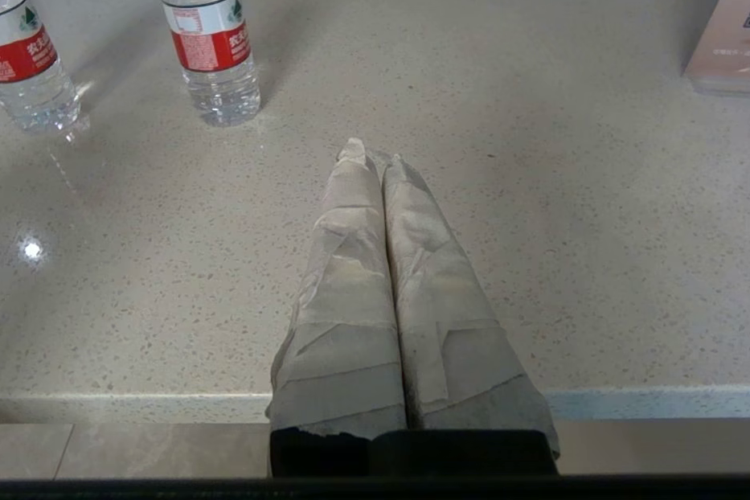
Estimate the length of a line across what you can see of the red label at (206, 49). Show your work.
Physical size ≈ 6.0 cm
Edge pixels: (177, 53), (249, 44)
Size in pixels = √((249 - 177)² + (53 - 44)²) = 73 px
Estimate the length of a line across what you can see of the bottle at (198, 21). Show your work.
Physical size ≈ 5.9 cm
Edge pixels: (169, 27), (242, 14)
Size in pixels = √((242 - 169)² + (27 - 14)²) = 74 px
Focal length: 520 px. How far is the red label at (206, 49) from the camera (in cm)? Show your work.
Distance from the camera = focal length × physical size / size in pixels = 520 × 6.0 / 73 = 42.7 cm
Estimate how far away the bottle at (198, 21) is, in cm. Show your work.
Distance from the camera = focal length × physical size / size in pixels = 520 × 5.9 / 74 = 41.5 cm
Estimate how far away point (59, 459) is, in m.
1.102
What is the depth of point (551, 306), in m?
0.326
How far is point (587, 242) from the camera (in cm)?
36.0
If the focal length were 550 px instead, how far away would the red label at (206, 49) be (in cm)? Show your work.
Distance from the camera = focal length × physical size / size in pixels = 550 × 6.0 / 73 = 45.2 cm
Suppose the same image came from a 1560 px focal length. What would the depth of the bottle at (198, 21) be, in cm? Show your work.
Distance from the camera = focal length × physical size / size in pixels = 1560 × 5.9 / 74 = 124.4 cm
